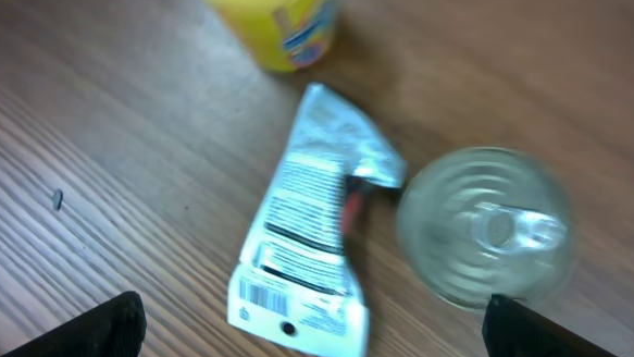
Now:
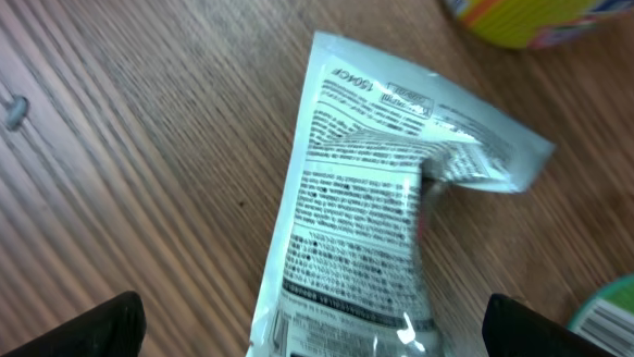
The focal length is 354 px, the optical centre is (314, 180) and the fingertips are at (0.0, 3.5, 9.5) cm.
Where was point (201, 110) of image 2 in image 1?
[151, 165]
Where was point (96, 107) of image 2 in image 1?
[97, 182]
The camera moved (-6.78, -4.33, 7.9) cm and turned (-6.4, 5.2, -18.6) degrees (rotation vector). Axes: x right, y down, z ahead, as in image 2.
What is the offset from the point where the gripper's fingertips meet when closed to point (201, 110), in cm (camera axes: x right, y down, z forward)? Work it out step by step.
In image 1: (151, 165)
Lens distortion: small
Corrected for the turn = (151, 165) rotated by (6.4, -5.2, 18.6) degrees = (128, 64)
Shift in x = 128 - 201 = -73 px
Pixels from centre = 128 - 314 = -186 px
Depth = (focal length × move right - pixels from centre × move ahead) / shift = (354 × (-6.78) - (-186) × 7.9) / (-73) = (-2400.12 - (-1469.4)) / (-73) = -930.72 / (-73) = 12.7 cm
Right of the camera = (x - centre x) × depth / focal length = (201 - 314) × 12.7 / 354 = -4.1 cm
Down from the camera = (y - centre y) × depth / focal length = (110 - 180) × 12.7 / 354 = -2.5 cm
From the fingertips = (right, down, depth) - fingertips = (-4.1, -2.5, 12.7) - (0.0, 3.5, 9.5) = (-4.1, -6.0, 3.2) cm
Between the fingers? no
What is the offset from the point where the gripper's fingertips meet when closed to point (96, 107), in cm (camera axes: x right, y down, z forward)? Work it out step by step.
In image 1: (97, 182)
Lens distortion: small
Corrected for the turn = (97, 182) rotated by (6.4, -5.2, 18.6) degrees = (65, 61)
Shift in y = 61 - 107 = -46 px
Pixels from centre = 61 - 180 = -119 px
Depth = (focal length × move down - pixels from centre × move ahead) / shift = (354 × (-4.33) - (-119) × 7.9) / (-46) = (-1532.82 - (-940.1)) / (-46) = -592.72 / (-46) = 12.9 cm
Right of the camera = (x - centre x) × depth / focal length = (96 - 314) × 12.9 / 354 = -7.9 cm
Down from the camera = (y - centre y) × depth / focal length = (107 - 180) × 12.9 / 354 = -2.7 cm
From the fingertips = (right, down, depth) - fingertips = (-7.9, -2.7, 12.9) - (0.0, 3.5, 9.5) = (-7.9, -6.2, 3.4) cm
Between the fingers? no
